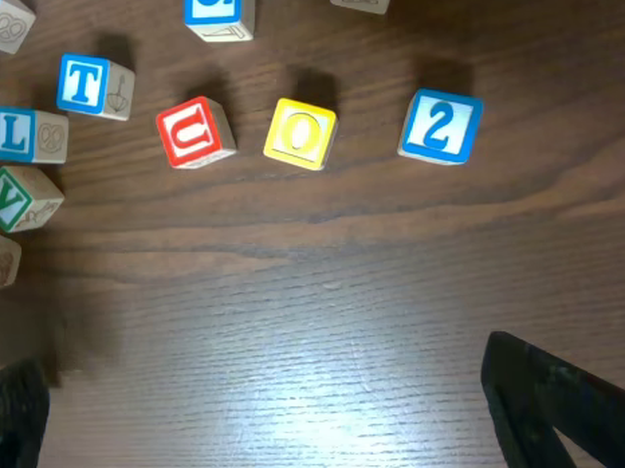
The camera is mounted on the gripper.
What lateral correction lines the TCP up with the yellow block located at (x=301, y=134) in mm? Right: 24 mm
Would the hand remain short of the yellow block located at (x=301, y=134) following a 300 mm forward move along its axis? No
